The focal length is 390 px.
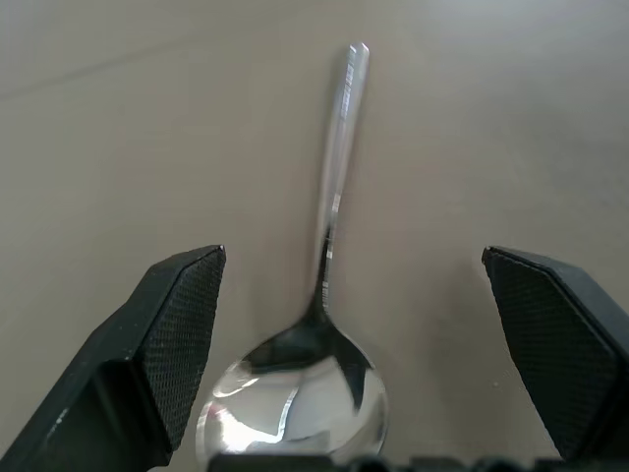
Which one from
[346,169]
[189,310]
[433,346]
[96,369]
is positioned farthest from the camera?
[346,169]

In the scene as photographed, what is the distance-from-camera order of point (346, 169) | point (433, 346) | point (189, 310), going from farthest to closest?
1. point (346, 169)
2. point (433, 346)
3. point (189, 310)

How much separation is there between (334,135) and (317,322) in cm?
7.0

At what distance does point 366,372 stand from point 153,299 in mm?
53

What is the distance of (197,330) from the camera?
0.082 meters

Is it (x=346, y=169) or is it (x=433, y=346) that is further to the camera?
(x=346, y=169)

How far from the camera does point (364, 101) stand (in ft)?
0.482

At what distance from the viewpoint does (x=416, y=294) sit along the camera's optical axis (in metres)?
0.109

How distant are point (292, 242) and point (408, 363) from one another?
5.1cm

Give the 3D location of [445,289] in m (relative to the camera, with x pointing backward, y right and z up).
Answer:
(-0.107, 0.036, -0.014)

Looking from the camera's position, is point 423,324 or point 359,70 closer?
point 423,324

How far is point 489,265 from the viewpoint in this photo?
0.102m

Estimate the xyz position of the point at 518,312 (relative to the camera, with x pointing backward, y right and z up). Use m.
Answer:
(-0.087, 0.046, -0.016)

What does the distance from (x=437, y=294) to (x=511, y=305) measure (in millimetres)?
21

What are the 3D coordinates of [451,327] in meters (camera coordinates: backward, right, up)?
(-0.101, 0.036, -0.023)

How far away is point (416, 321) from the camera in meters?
0.105

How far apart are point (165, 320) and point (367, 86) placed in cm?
12.0

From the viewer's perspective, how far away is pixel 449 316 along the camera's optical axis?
4.06 inches

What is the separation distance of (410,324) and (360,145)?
6.6 cm

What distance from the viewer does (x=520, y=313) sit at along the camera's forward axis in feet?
0.283

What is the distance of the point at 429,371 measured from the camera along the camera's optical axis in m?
0.098

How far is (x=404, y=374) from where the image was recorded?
101mm
